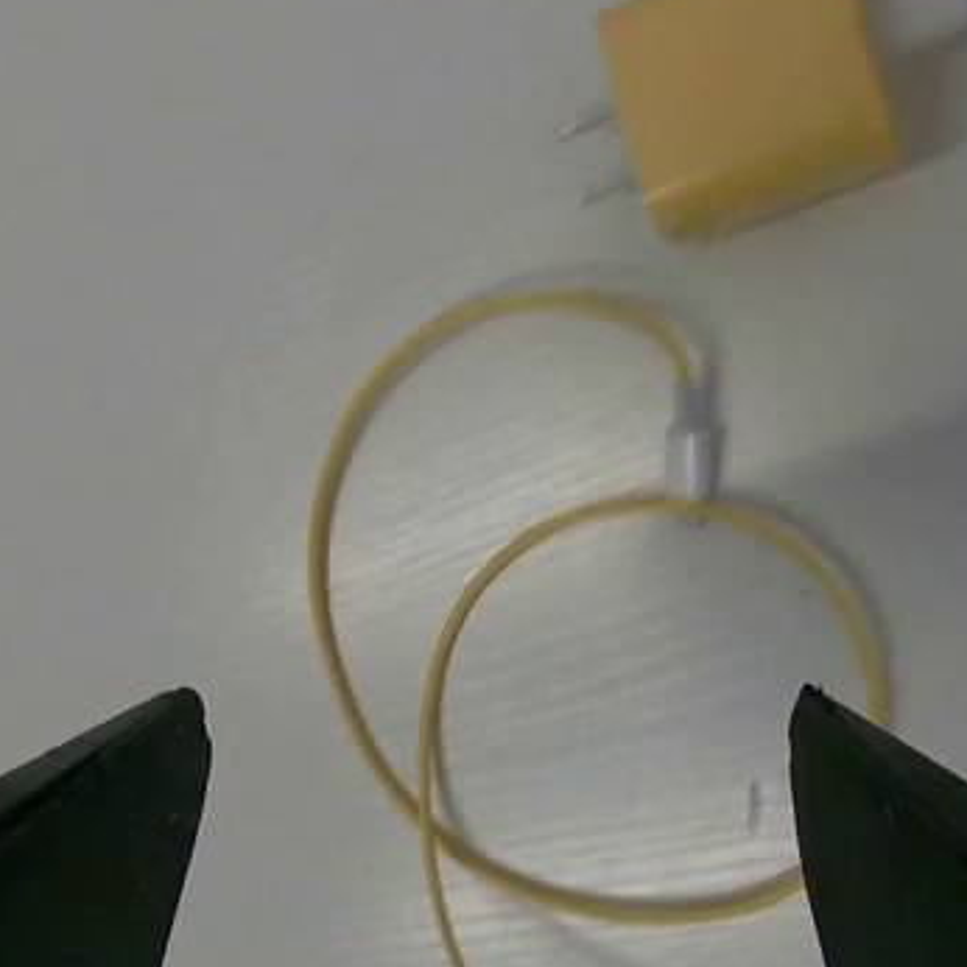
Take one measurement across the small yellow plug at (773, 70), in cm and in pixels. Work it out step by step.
True size ≈ 4.1 cm
Edges: (621, 118), (870, 41)
Size in the image = √((870 − 621)² + (118 − 41)²) = 261 px
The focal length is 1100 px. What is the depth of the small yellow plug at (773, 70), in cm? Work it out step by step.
Depth = focal length × true size ÷ size in the image = 1100 × 4.1 ÷ 261 = 17.3 cm
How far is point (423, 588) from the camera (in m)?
0.251
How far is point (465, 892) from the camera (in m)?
0.263
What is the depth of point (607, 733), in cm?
24.1
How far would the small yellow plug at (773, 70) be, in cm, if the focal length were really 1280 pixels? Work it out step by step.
Depth = focal length × true size ÷ size in the image = 1280 × 4.1 ÷ 261 = 20.1 cm
